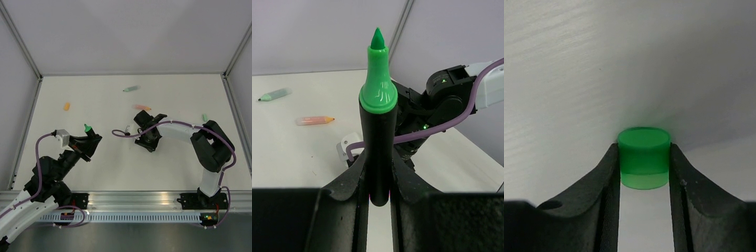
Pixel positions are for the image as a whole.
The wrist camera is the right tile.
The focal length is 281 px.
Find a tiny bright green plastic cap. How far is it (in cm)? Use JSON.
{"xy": [644, 154], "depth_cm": 13.0}
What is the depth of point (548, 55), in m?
0.117
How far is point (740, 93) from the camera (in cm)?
13.1
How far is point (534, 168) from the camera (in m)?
0.159
